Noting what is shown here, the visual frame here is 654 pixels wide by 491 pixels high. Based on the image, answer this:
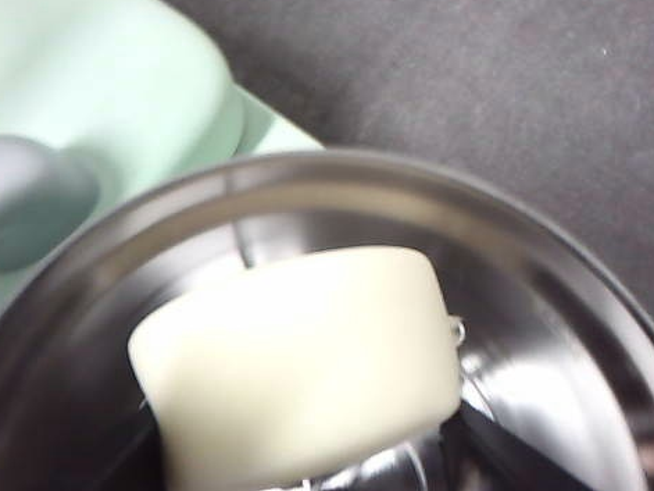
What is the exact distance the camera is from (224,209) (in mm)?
133

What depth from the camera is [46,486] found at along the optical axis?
0.278 feet

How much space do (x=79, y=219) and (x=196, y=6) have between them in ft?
0.534

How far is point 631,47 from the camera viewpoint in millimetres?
294

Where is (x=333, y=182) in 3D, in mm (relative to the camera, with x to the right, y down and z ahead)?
(1, -13, 133)

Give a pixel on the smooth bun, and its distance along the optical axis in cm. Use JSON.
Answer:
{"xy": [300, 367], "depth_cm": 9.4}

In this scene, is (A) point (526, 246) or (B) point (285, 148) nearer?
(A) point (526, 246)

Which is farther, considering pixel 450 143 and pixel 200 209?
pixel 450 143

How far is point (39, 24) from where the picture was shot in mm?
196

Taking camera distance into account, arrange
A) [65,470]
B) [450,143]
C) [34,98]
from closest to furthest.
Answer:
[65,470] < [34,98] < [450,143]

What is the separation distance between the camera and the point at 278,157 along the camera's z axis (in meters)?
0.131

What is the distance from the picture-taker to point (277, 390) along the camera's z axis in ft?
0.308

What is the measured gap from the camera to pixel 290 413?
0.094m

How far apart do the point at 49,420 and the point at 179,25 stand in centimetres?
12.7

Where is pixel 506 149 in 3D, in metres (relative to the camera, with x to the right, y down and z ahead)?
(0.079, -0.042, 0.282)

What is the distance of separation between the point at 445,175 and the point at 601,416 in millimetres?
57

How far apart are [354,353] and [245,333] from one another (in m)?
0.017

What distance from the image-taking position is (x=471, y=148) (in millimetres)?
282
